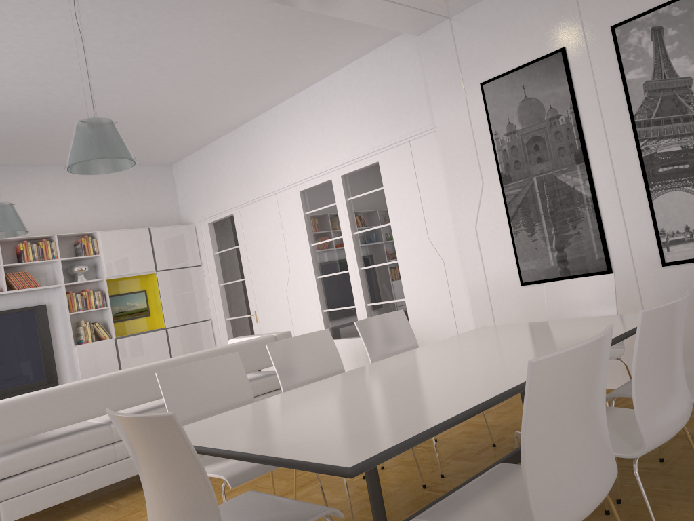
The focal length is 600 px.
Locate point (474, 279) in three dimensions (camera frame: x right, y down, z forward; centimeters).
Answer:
(115, 28, 545)

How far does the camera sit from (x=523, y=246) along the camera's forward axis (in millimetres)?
5045

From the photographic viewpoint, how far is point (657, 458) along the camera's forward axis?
310 cm

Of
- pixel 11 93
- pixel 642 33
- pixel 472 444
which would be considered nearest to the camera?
pixel 472 444

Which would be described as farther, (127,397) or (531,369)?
(127,397)

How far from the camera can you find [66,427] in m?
4.34

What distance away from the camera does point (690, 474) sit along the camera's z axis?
2831mm

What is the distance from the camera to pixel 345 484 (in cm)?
295

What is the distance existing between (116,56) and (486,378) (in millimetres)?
4482

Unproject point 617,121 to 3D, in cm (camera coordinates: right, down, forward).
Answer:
(199, -93, 442)

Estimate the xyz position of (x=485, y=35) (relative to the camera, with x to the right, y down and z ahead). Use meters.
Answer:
(1.18, -1.81, 5.13)

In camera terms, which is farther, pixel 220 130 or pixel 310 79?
pixel 220 130

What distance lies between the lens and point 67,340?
25.7 feet

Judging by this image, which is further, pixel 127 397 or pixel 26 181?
pixel 26 181

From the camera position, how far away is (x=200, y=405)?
2.99 metres

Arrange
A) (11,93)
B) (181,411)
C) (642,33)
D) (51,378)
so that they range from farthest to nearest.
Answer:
1. (51,378)
2. (11,93)
3. (642,33)
4. (181,411)

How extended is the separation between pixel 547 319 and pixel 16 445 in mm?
3631

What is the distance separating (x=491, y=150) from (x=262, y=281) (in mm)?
3949

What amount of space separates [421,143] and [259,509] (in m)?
4.44

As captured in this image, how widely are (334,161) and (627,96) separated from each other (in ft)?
10.9

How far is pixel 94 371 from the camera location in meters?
7.83

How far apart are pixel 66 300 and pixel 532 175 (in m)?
6.01

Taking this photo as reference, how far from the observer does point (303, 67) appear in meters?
6.38
